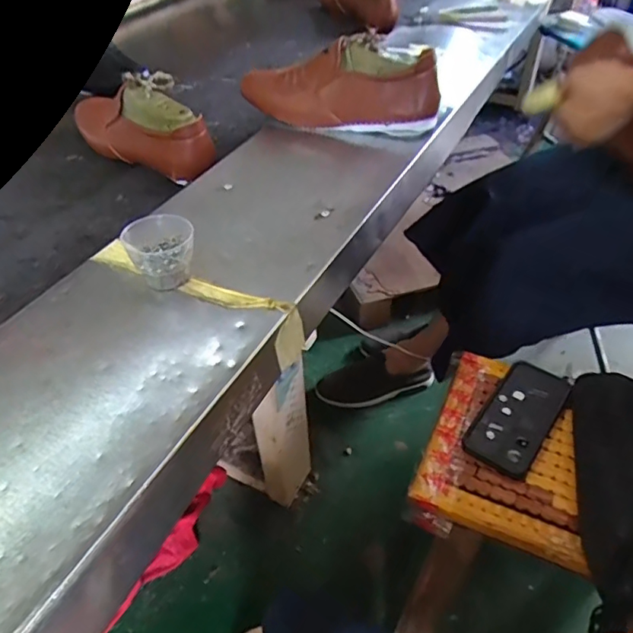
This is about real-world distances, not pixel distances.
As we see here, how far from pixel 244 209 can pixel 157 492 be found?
13.21 inches

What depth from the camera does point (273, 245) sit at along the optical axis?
0.551 m

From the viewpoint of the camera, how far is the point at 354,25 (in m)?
1.264

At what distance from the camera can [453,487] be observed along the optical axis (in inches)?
24.00

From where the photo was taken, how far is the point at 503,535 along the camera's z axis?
57.9 cm

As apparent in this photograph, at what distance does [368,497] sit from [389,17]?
3.444ft

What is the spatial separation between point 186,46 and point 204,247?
3.598 ft

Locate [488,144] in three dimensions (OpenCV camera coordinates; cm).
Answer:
(68.2, -68.2, 210.3)

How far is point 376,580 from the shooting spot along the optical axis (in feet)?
3.311

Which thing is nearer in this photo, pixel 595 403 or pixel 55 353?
pixel 55 353

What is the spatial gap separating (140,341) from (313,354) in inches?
36.11

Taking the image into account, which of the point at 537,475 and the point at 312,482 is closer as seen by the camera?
the point at 537,475

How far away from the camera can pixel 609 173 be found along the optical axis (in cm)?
88.3

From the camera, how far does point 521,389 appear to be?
687 millimetres

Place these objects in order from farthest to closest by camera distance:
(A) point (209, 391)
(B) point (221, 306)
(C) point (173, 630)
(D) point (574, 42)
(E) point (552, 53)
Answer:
1. (E) point (552, 53)
2. (D) point (574, 42)
3. (C) point (173, 630)
4. (B) point (221, 306)
5. (A) point (209, 391)

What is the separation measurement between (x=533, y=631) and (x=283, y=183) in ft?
2.989

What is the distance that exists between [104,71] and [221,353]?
2.370 ft

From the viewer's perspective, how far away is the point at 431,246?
107.5 cm

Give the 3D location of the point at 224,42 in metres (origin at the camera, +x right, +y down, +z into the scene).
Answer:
(-0.239, -0.709, 1.374)

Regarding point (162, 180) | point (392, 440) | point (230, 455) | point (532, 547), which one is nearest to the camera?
point (532, 547)

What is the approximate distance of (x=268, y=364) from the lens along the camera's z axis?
0.455 m

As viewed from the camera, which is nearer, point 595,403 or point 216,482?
point 595,403

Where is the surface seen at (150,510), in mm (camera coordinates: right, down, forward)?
(-115, 133, 366)
